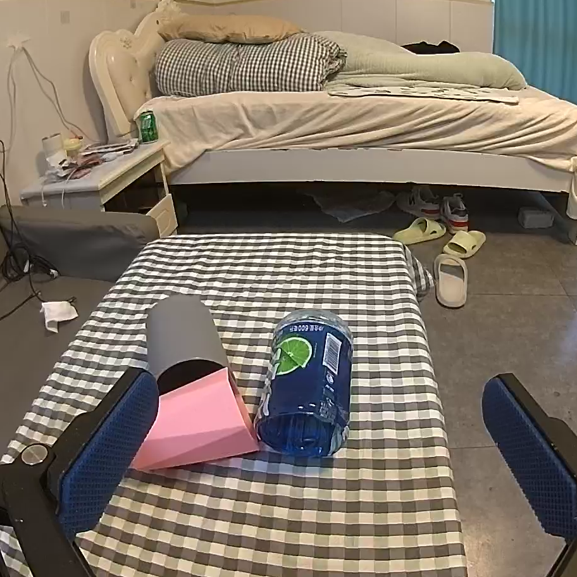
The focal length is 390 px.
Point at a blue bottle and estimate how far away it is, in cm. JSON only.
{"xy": [303, 419], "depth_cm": 25.2}
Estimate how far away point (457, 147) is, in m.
1.390
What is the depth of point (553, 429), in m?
0.075
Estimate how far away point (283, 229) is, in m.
1.729
